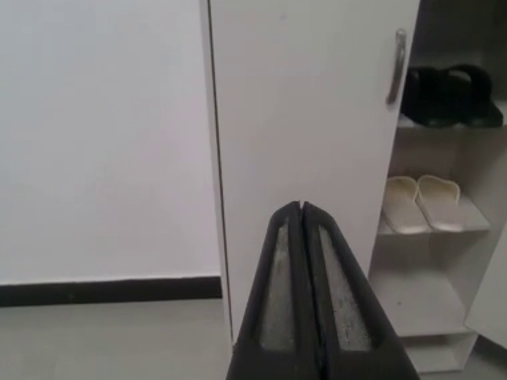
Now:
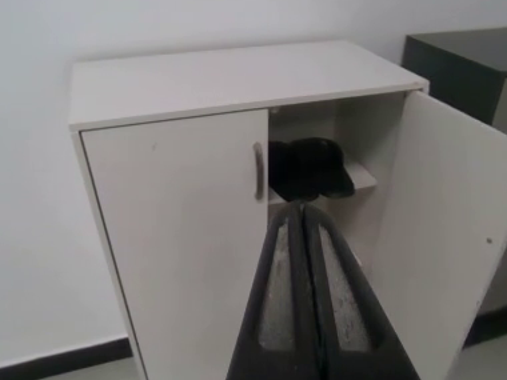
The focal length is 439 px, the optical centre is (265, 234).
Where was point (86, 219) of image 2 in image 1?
[196, 135]
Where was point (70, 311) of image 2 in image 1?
[164, 236]
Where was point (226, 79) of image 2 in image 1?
out of view
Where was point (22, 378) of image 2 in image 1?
[110, 297]
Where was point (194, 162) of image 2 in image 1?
[329, 40]
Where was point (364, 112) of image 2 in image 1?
out of view
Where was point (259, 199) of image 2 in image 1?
[390, 107]
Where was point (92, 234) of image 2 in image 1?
[199, 153]
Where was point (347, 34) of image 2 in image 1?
out of view
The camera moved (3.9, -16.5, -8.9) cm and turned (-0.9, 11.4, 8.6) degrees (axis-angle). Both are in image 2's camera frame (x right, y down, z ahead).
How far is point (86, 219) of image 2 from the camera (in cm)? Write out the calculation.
In image 1: (196, 135)
Lens distortion: small
With the camera's turn undone = (196, 135) rotated by (0.9, -11.4, -8.6) degrees = (86, 141)
Parallax in y = 141 − 219 = -78 px
Pixels from centre = 141 − 234 = -93 px
Depth = (focal length × move down − pixels from centre × move ahead) ÷ parallax = (439 × (-16.5) − (-93) × (-8.9)) ÷ (-78) = (-7243.5 − 827.7) ÷ (-78) = -8071.2 ÷ (-78) = 103.5 cm
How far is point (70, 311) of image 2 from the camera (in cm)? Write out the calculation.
In image 1: (164, 236)
Lens distortion: small
With the camera's turn undone = (164, 236) rotated by (0.9, -11.4, -8.6) degrees = (68, 252)
Parallax in y = 252 − 311 = -59 px
Pixels from centre = 252 − 234 = 18 px
Depth = (focal length × move down − pixels from centre × move ahead) ÷ parallax = (439 × (-16.5) − 18 × (-8.9)) ÷ (-59) = (-7243.5 − (-160.2)) ÷ (-59) = -7083.3 ÷ (-59) = 120.1 cm
